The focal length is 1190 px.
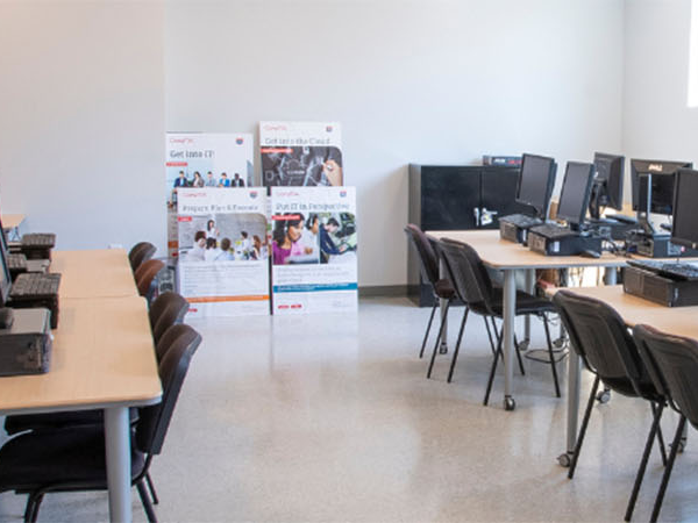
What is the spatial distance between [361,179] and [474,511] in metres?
4.73

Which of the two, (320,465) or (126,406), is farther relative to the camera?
(320,465)

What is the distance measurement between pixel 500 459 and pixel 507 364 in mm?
860

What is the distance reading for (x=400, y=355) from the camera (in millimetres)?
6669

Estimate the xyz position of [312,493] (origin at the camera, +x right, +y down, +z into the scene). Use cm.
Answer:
(-12, 82, 428)

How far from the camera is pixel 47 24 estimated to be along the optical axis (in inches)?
299

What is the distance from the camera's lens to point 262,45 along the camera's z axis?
8.18 metres

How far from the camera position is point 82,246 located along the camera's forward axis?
7.85 m

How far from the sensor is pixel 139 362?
3.42 meters

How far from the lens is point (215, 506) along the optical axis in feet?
13.7

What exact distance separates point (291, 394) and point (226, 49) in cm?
313

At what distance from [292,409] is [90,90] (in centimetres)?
310

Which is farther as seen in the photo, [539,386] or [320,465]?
[539,386]

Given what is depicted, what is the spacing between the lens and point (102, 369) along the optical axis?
334cm

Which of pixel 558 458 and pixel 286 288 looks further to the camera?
pixel 286 288

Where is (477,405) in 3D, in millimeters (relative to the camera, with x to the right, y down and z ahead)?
(600, 666, 5496)

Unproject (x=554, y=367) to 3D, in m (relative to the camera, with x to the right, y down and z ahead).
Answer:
(0.99, 0.52, 5.67)

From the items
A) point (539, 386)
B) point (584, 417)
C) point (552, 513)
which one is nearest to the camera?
point (552, 513)

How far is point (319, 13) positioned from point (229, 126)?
38.7 inches

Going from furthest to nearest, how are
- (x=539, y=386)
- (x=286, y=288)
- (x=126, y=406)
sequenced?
(x=286, y=288) → (x=539, y=386) → (x=126, y=406)

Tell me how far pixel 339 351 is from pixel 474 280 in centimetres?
140

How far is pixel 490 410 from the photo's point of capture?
5380 mm

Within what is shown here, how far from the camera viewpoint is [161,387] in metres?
3.15
